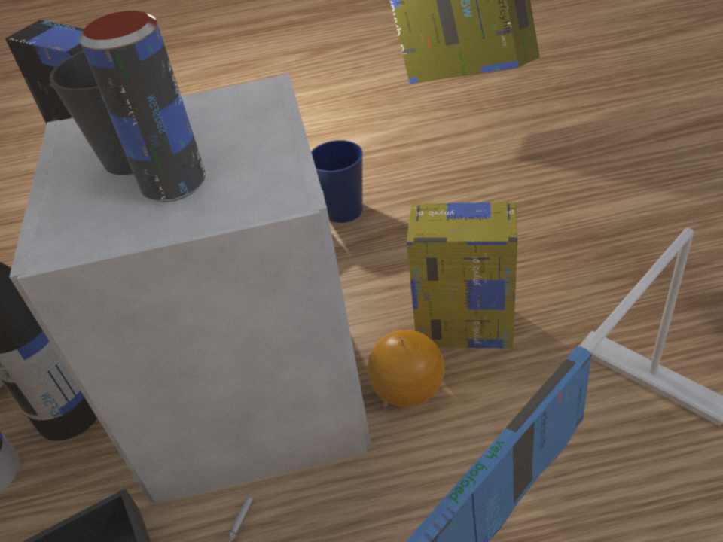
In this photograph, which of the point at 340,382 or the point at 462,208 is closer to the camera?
the point at 340,382

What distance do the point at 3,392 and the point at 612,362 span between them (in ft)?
2.336

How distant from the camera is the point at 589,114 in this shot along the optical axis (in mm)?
1152

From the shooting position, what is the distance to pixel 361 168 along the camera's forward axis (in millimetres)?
976

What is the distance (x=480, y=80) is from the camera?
1.271m

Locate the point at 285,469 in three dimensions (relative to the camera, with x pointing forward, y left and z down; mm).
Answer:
(732, 78, 204)

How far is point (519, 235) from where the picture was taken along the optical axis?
0.960 metres

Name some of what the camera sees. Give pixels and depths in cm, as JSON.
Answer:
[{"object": "cup", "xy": [341, 181], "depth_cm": 96.3}, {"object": "box", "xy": [464, 272], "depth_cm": 74.6}]

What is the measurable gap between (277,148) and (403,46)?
508 millimetres

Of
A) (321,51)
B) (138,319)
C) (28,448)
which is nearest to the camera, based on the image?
(138,319)

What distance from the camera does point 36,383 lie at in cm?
73.3

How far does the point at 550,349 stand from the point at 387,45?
82.3cm

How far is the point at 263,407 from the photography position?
0.659 meters

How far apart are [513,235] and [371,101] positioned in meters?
0.623

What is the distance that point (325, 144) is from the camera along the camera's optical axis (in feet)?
3.289

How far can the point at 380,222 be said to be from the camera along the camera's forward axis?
39.91 inches

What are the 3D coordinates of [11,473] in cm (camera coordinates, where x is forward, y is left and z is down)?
(76.6, 37.5, 21.8)

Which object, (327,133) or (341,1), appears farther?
(341,1)
